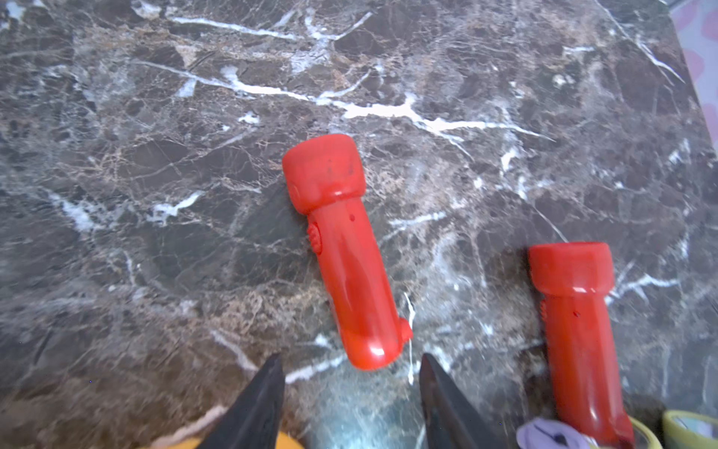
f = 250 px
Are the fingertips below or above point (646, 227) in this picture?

below

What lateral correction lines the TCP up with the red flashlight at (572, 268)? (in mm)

149 mm to the right

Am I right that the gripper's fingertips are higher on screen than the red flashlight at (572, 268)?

no

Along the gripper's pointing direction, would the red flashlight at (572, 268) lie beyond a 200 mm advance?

no

